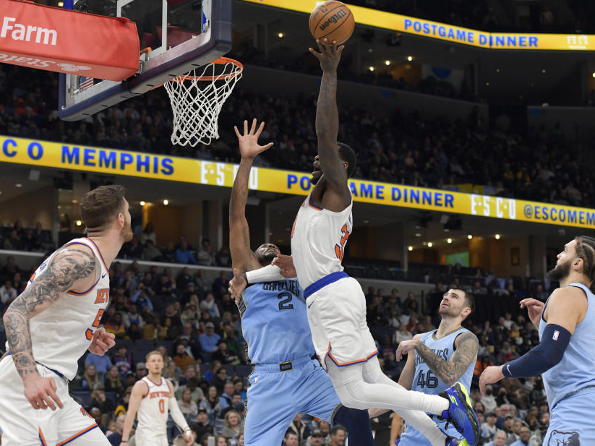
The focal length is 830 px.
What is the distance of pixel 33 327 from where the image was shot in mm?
4411

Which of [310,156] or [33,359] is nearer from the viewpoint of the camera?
[33,359]

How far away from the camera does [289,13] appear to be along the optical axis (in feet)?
92.8

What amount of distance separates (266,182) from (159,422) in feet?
43.5

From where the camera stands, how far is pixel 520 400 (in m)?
18.1

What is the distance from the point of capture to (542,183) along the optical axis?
30107mm

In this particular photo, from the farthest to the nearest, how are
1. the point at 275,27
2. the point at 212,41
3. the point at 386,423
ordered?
the point at 275,27
the point at 386,423
the point at 212,41

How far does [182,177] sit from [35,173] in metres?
4.18

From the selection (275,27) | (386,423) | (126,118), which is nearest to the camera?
(386,423)

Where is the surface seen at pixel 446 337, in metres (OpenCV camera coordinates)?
(1.17, 0.90, 6.47)

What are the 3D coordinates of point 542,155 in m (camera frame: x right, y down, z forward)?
(9.59, -2.63, 32.25)

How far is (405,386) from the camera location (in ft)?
21.9

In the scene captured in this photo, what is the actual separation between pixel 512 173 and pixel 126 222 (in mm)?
27169

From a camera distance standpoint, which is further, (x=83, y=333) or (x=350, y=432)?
(x=350, y=432)

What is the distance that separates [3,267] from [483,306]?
13582mm

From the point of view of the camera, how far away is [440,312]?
661 centimetres

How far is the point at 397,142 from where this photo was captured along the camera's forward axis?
100ft

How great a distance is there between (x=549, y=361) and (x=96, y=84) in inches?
188

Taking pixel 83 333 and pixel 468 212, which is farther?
pixel 468 212

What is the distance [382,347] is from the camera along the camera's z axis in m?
20.3

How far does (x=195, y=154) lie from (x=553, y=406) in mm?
18528

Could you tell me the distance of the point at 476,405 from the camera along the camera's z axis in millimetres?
16578

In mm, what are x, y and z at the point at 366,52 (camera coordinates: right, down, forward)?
(2825, -6944, 33683)
